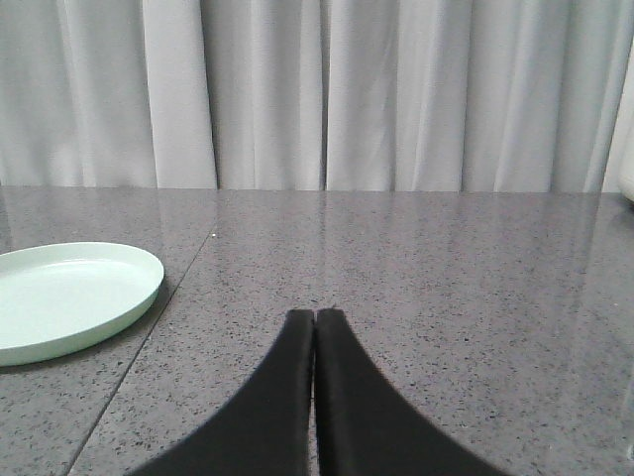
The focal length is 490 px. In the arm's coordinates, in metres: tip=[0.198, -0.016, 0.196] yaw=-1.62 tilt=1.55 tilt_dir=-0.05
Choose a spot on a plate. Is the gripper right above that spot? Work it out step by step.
Plate: at (69, 298)
Where the gripper would land: (317, 342)
Gap right in the picture ≈ -0.204 m
Gap up in the picture ≈ 0.261 m
Picture right, in the arm's axes = (cos(yaw), sin(yaw)) = (cos(-1.62), sin(-1.62)) = (-0.049, -0.999)
Picture up, in the arm's axes = (-sin(yaw), cos(yaw)) = (0.999, -0.049)
Move = gap right * picture right + gap up * picture up = -0.204 * (-0.049, -0.999) + 0.261 * (0.999, -0.049) = (0.271, 0.191) m
Target = tip + move = (0.198, -0.016) + (0.271, 0.191) = (0.469, 0.175) m
Distance to move = sqrt(0.271^2 + 0.191^2) = 0.332 m
Lined up (within 0.02 m)? 0.332 >= 0.02, so no
